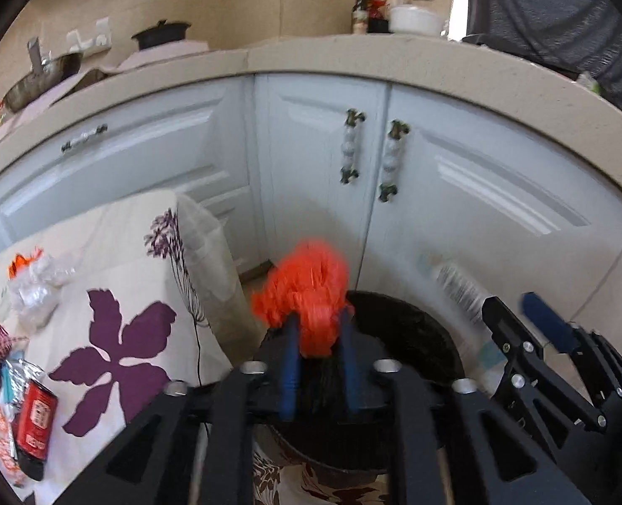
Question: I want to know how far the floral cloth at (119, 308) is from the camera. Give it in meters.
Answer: 0.141 m

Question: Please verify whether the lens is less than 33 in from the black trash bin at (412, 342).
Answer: yep

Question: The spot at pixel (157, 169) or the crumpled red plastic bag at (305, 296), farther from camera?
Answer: the spot at pixel (157, 169)

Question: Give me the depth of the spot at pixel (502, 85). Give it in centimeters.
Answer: 14.3 cm

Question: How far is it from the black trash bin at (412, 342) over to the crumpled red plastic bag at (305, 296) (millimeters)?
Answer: 320 mm

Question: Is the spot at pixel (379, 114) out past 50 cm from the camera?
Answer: nope

